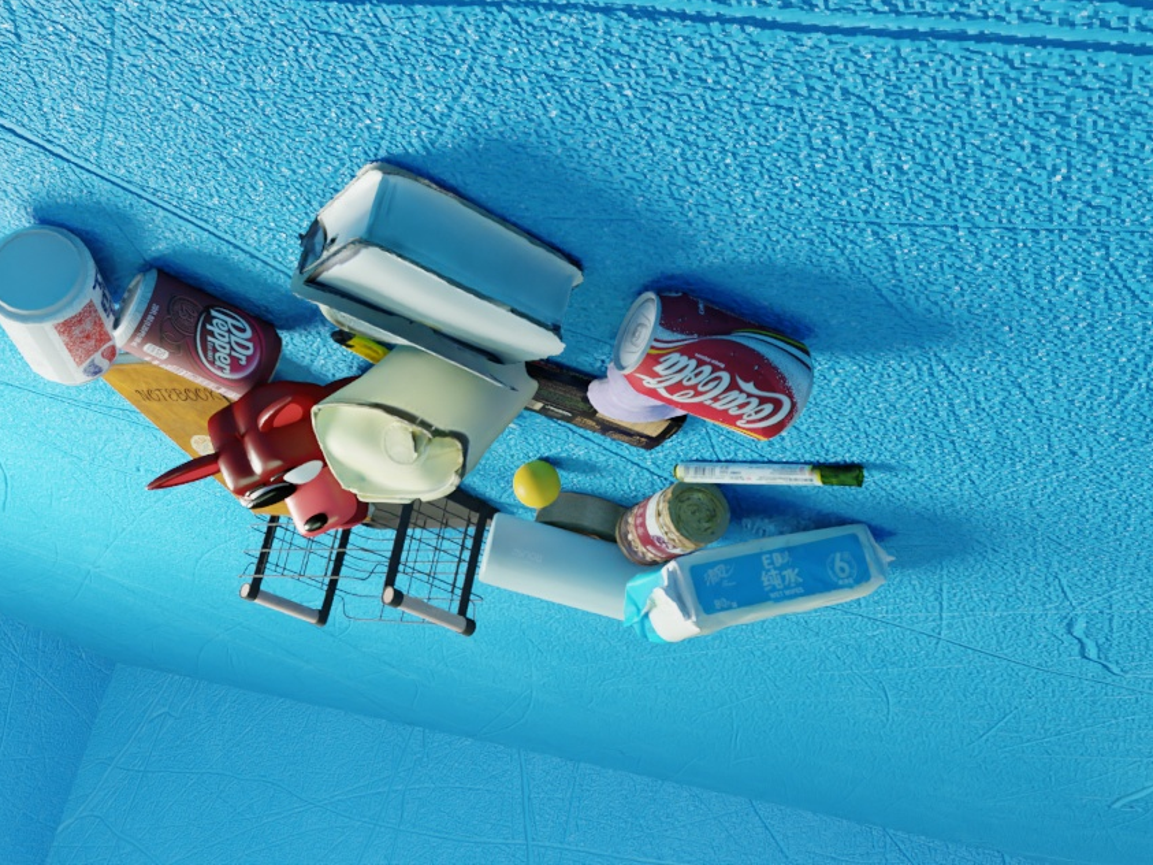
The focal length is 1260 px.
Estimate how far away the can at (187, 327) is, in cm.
91.8
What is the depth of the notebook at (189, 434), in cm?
110.1
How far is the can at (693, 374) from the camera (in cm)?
73.6
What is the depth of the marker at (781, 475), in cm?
93.9
